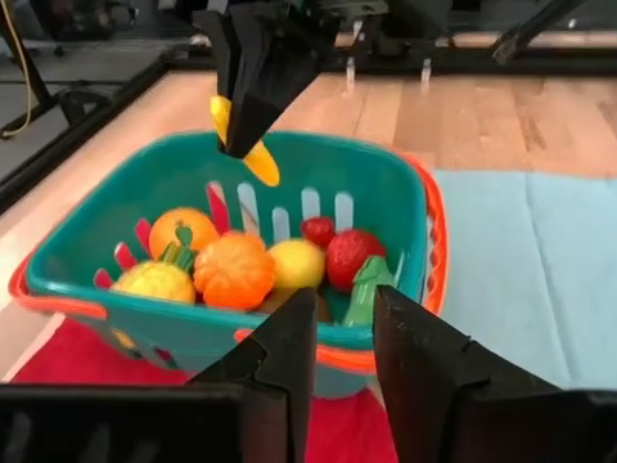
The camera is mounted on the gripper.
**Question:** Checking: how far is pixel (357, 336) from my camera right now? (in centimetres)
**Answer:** 17.8 centimetres.

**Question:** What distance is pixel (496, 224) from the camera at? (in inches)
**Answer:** 14.1 inches.

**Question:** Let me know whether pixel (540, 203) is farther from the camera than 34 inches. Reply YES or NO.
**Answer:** NO.

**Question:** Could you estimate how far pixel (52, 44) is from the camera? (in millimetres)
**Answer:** 3615 millimetres.

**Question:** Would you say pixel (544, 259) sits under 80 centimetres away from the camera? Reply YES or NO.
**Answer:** YES.

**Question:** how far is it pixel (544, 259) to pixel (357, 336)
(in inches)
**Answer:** 8.8 inches.

